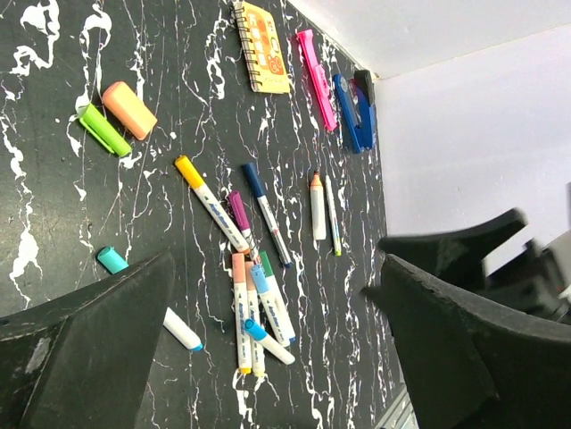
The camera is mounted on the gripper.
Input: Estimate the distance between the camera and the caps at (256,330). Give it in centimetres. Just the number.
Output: 34.4
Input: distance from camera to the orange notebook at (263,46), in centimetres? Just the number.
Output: 43.5
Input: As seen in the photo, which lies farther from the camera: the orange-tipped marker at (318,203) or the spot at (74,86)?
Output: orange-tipped marker at (318,203)
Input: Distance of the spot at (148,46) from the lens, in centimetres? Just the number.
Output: 30.4
